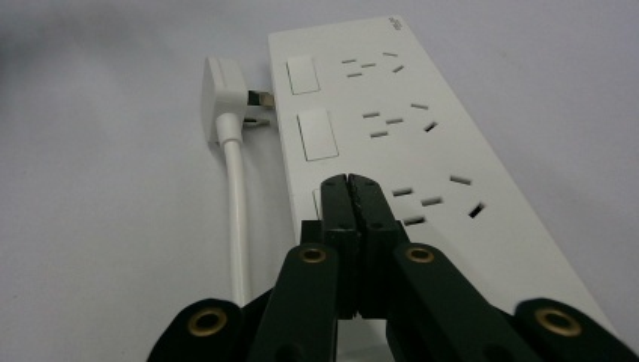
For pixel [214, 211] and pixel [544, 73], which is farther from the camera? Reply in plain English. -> Pixel [544, 73] is the farther one.
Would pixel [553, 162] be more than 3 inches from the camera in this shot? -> Yes
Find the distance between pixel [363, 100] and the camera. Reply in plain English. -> About 6.2 inches.
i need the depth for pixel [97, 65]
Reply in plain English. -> It's 9.2 inches away.
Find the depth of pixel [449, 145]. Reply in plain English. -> The camera is 5.3 inches from pixel [449, 145].
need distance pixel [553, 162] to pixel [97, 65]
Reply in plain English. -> approx 11.5 inches
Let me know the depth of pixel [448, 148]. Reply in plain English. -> 5.3 inches, roughly.
